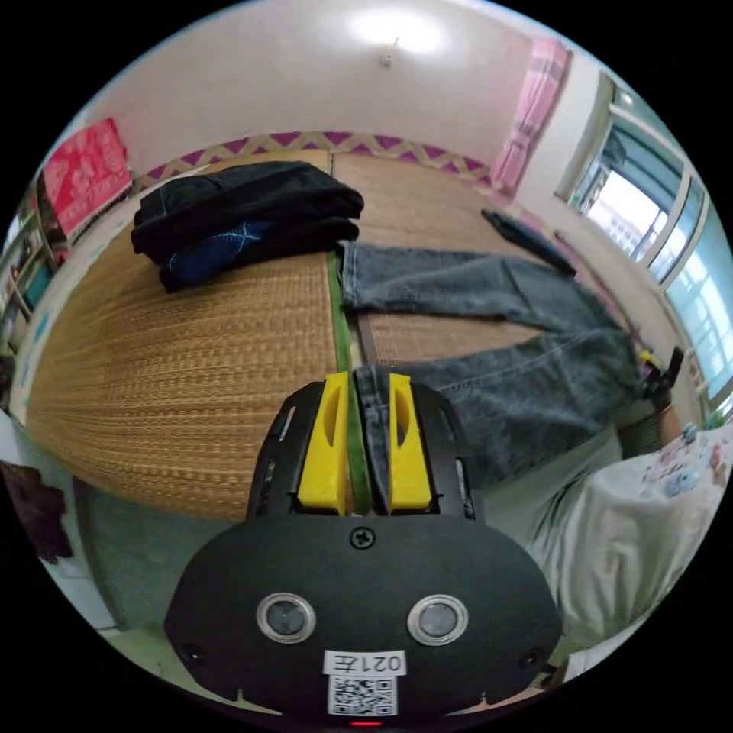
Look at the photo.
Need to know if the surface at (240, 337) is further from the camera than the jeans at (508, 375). no
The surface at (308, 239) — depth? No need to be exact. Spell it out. three hundred eighty-eight millimetres
